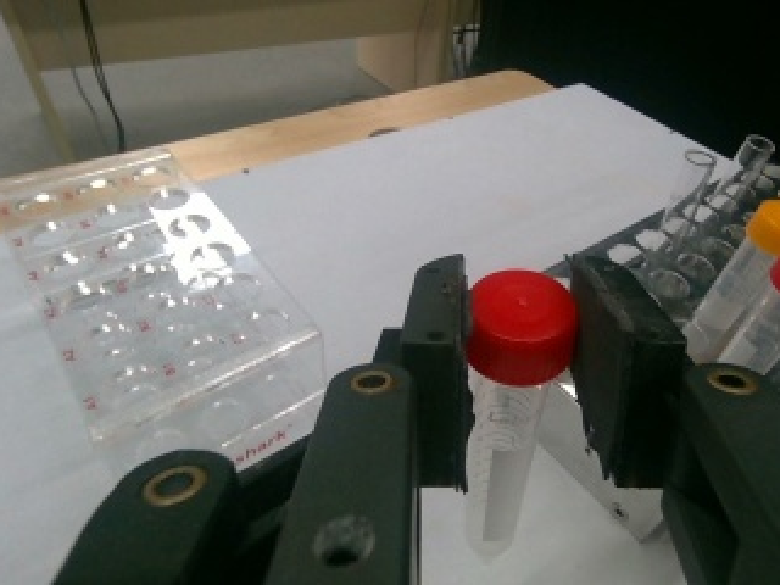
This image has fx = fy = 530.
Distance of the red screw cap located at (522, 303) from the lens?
92 mm
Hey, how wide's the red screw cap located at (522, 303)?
17 mm
